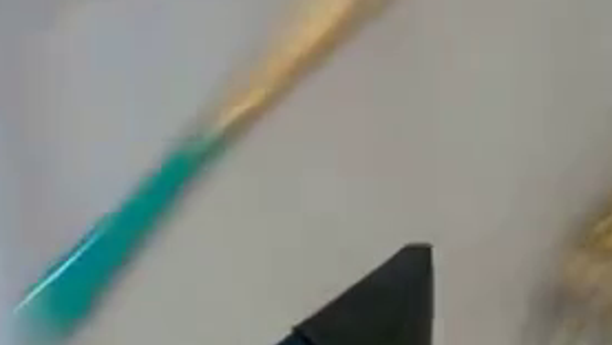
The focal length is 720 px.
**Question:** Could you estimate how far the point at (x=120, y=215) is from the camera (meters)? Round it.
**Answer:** About 0.25 meters.

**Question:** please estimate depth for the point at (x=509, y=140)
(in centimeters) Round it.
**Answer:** Its depth is about 19 centimeters.

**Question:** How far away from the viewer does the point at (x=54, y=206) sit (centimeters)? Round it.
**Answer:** Looks like 26 centimeters.

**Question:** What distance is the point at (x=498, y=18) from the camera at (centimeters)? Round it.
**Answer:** The camera is 19 centimeters from the point at (x=498, y=18).

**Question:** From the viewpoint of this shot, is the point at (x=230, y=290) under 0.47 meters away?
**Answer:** yes

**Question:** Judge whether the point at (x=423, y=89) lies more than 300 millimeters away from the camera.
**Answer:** no

